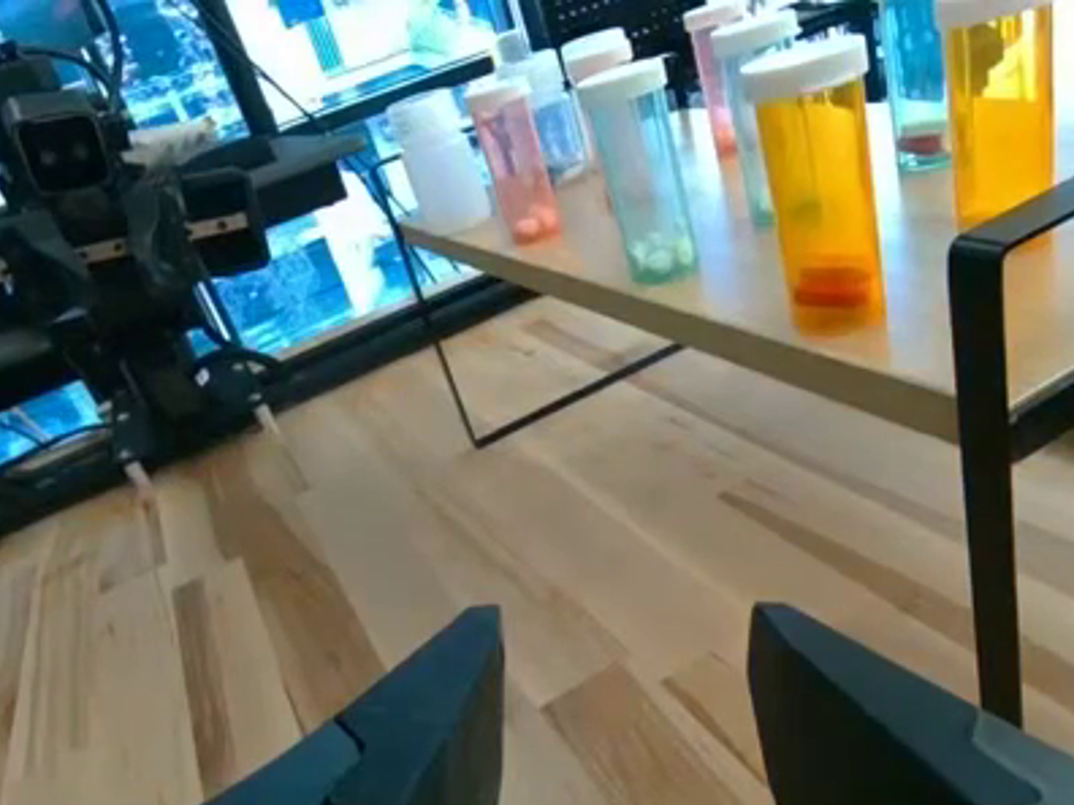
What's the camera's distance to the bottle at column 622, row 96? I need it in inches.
10.0 inches

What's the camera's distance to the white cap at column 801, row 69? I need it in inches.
7.3 inches

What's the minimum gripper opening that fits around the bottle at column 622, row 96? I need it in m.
0.022 metres

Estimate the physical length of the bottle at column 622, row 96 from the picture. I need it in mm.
63 millimetres

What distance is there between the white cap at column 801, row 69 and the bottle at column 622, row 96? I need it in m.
0.080 metres

